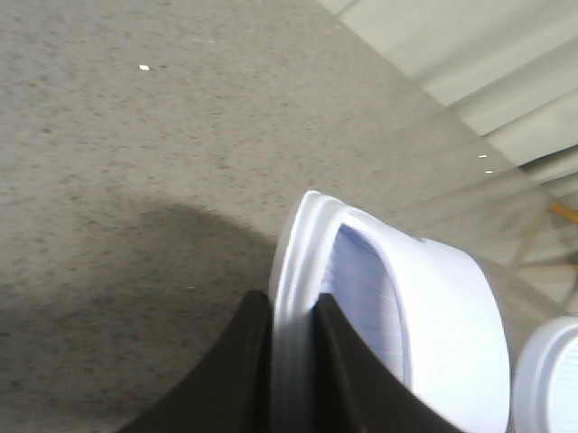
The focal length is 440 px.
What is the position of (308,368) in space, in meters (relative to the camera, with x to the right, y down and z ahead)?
(0.004, 0.039, 0.103)

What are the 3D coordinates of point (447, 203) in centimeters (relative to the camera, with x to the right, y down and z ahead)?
(19.3, 0.6, 54.5)

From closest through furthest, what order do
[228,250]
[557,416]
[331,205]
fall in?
[331,205], [228,250], [557,416]

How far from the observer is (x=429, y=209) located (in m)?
0.501

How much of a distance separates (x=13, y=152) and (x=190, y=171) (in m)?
0.092

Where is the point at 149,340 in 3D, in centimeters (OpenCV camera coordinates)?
(-6.6, 6.7, 21.2)

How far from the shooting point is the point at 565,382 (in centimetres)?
30.5

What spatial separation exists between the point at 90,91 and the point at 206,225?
94mm

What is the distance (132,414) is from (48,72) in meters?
0.167

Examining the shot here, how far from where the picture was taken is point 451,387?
15.3 centimetres

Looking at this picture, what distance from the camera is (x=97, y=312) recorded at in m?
0.199

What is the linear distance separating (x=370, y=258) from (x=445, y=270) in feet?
0.114

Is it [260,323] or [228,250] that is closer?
[260,323]

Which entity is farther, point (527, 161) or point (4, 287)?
point (527, 161)

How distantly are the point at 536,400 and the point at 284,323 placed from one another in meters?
0.274

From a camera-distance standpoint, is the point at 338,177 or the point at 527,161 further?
the point at 527,161

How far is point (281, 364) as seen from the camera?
0.100m

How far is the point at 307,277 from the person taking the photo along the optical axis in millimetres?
112

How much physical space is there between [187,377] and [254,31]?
0.337m

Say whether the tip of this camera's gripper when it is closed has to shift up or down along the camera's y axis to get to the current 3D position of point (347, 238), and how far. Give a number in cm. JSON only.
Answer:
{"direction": "up", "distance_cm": 1.9}

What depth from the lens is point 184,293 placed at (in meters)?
0.234

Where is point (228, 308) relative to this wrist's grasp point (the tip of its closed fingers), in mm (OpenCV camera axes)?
(-34, 29, 134)

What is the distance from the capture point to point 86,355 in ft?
0.622

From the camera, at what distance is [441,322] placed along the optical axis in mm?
156

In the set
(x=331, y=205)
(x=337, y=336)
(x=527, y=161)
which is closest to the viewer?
(x=337, y=336)

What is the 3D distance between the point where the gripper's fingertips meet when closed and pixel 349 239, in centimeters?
5.3

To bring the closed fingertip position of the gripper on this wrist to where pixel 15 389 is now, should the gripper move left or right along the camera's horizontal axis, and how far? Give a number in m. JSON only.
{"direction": "left", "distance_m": 0.102}
